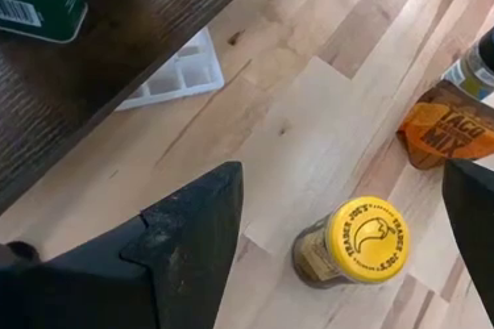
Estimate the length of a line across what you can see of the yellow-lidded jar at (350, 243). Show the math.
Real size ≈ 4.4 cm
Edge pixels: (346, 203), (354, 282)
Size in the image = √((354 − 346)² + (282 − 203)²) = 79 px
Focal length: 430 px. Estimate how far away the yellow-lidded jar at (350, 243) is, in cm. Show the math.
Depth = focal length × real size ÷ size in the image = 430 × 4.4 ÷ 79 = 23.9 cm
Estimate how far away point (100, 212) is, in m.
0.322
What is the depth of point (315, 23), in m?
0.447
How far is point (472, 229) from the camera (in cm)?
9.1
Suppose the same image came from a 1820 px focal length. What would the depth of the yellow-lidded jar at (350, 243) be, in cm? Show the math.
Depth = focal length × real size ÷ size in the image = 1820 × 4.4 ÷ 79 = 101.4 cm
